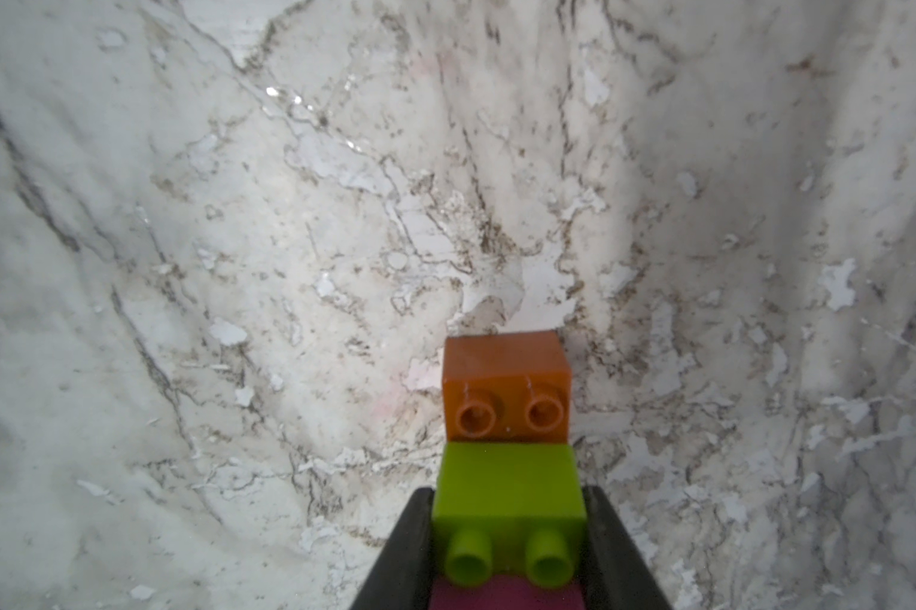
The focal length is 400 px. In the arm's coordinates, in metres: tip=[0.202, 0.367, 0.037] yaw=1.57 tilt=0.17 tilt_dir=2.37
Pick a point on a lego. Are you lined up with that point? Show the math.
Lego: pixel (504, 549)
Spot straight below the gripper: (500, 515)
Error right in the image ≈ -0.001 m
Error up in the image ≈ 0.006 m, ignoring height (the point only appears below the landing spot because of the viewpoint)
Image right, in the arm's axes = (cos(yaw), sin(yaw)) = (cos(1.57), sin(1.57)) = (0.001, 1.000)
Image up, in the arm's axes = (-sin(yaw), cos(yaw)) = (-1.000, 0.001)
Move = error right × image right + error up × image up = -0.001 × (0.001, 1.000) + 0.006 × (-1.000, 0.001) = (-0.006, -0.001) m
New position = tip + move = (0.202, 0.367) + (-0.006, -0.001) = (0.196, 0.366) m
Distance to move = √((-0.006)² + (-0.001)²) = 0.006 m
Lined up (within 0.02 m)? 0.006 < 0.02, so yes
